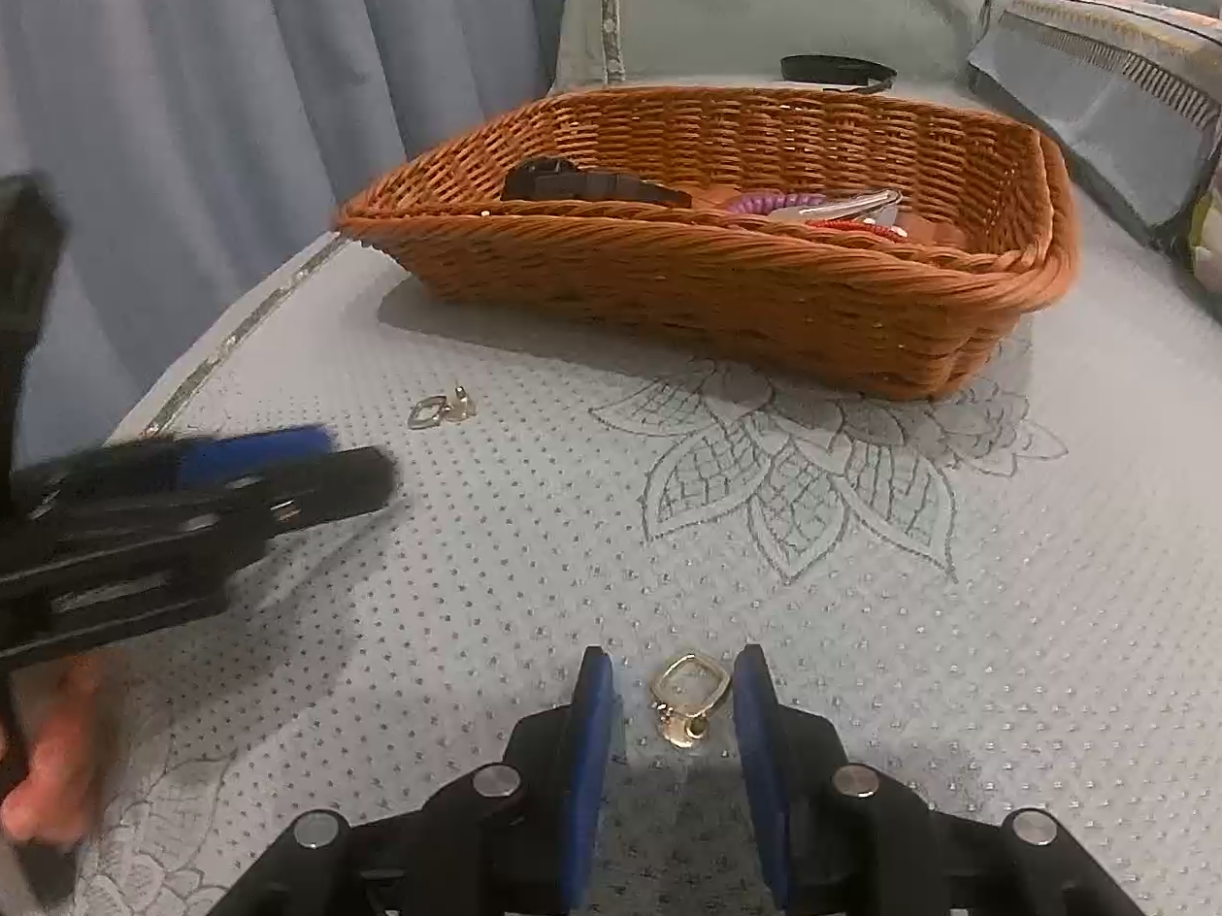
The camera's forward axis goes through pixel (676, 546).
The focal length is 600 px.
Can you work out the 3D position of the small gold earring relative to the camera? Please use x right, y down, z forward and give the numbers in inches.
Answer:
(0.1, 1.4, 4.9)
